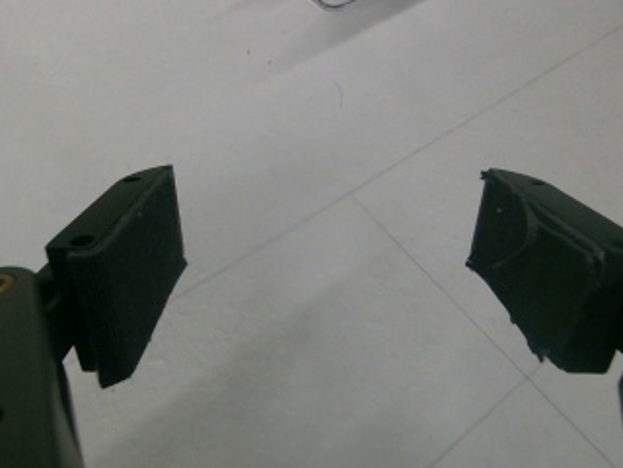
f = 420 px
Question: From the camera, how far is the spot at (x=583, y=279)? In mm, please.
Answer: 76

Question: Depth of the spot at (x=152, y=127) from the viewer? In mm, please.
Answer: 198

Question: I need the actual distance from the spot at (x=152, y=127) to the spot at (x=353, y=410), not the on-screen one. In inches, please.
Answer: 6.0

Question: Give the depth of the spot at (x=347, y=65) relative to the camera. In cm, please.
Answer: 22.0

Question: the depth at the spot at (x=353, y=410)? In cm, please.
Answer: 13.2

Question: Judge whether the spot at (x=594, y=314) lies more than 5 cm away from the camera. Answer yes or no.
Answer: yes

